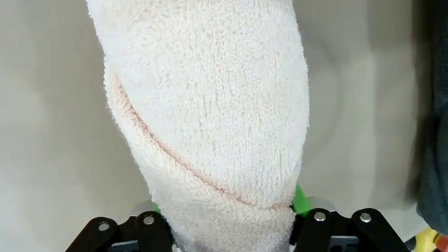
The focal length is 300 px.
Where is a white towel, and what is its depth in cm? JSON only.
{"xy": [191, 11], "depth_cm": 7.7}
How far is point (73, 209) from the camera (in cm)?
16.6
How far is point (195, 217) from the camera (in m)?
0.099
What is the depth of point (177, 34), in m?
0.079
